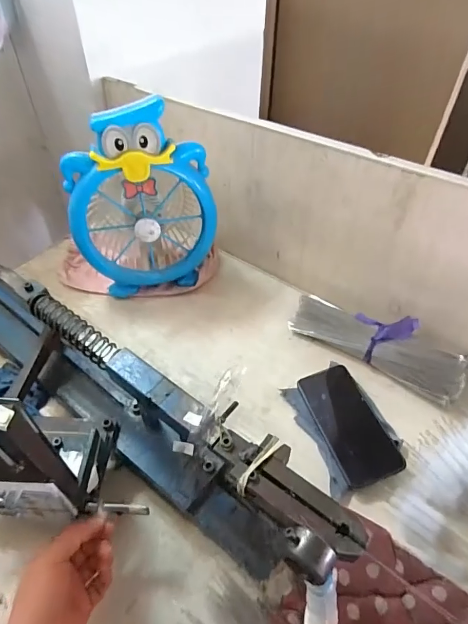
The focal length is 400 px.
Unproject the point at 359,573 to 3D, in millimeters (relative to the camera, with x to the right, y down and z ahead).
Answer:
(119, 247, 376)

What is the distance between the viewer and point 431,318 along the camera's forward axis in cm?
58.8

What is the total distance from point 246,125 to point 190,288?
29.0 centimetres

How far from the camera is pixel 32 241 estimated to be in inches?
46.70

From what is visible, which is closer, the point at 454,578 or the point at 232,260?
the point at 454,578

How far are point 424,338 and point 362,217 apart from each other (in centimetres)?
20.9

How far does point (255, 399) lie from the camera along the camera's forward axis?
57.2 cm

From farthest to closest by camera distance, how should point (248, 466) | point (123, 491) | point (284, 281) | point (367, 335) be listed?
point (284, 281), point (367, 335), point (123, 491), point (248, 466)

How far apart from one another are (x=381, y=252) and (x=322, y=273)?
11.9 cm

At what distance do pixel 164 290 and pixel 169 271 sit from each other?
3.9 cm

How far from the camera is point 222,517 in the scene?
1.408 ft

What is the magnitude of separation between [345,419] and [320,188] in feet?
1.098

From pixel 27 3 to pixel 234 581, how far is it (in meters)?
1.011

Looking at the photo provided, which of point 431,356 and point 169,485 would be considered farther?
point 431,356

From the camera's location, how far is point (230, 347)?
2.121 feet

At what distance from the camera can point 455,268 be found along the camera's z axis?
20.69 inches

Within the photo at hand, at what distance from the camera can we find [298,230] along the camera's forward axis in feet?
2.188

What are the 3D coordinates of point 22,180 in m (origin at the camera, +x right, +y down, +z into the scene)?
(-0.580, -0.359, 1.089)

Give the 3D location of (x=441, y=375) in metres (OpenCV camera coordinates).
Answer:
(0.283, 0.087, 0.543)

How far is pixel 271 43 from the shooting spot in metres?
1.477

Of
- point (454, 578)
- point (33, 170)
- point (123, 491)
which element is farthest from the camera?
point (33, 170)

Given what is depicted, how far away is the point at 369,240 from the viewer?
588 millimetres

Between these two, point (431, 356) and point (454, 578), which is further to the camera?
point (431, 356)
